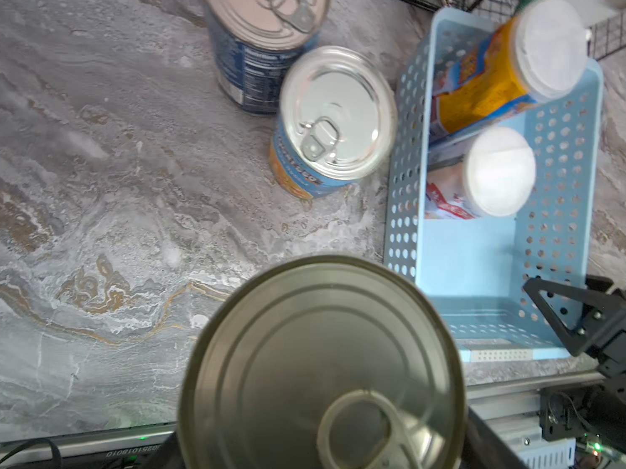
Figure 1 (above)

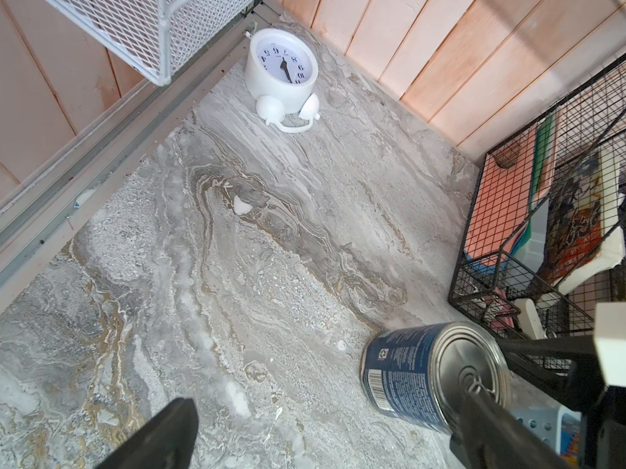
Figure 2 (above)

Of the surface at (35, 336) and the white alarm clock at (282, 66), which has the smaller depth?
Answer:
Pretty sure it's the surface at (35, 336).
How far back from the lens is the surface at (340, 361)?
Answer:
Looks like 0.294 m.
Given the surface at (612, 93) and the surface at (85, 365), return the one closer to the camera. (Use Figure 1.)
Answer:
Pretty sure it's the surface at (85, 365).
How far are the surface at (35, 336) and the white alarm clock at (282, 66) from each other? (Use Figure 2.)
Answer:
0.347 m
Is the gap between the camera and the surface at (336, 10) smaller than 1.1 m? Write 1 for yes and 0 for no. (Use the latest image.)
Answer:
1
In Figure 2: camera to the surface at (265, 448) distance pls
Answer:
That's 0.246 m.
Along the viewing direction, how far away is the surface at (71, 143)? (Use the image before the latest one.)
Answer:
Roughly 0.261 m.
